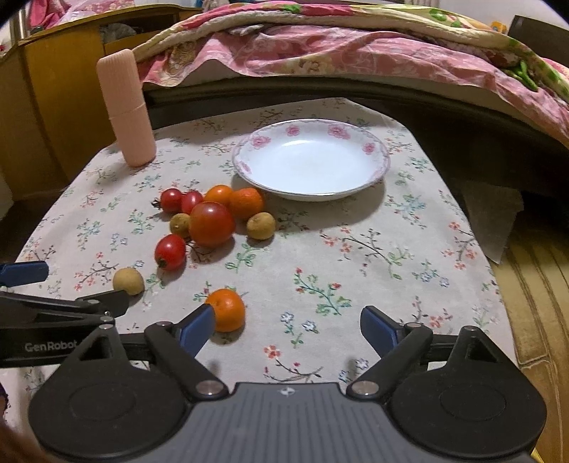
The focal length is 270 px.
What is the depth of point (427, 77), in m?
0.346
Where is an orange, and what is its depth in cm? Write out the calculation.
Pixel: (226, 310)
Opposite edges: (219, 289), (235, 331)
Size in the image = sqrt((235 - 219)^2 + (331 - 289)^2) = 45 px
Actual size: about 3.3 cm
Depth = focal length * actual size / size in the image = 270 * 3.3 / 45 = 19.8 cm
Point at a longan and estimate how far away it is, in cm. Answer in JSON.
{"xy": [128, 280], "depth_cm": 20.4}
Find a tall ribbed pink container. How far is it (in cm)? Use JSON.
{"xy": [126, 107], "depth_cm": 29.5}
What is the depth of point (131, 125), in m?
0.319
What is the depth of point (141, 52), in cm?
34.3
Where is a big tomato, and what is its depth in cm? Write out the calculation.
Pixel: (212, 223)
Opposite edges: (211, 201), (211, 248)
Size in the image = 248 - 201 = 47 px
Actual size: about 4.4 cm
Depth = focal length * actual size / size in the image = 270 * 4.4 / 47 = 25.3 cm
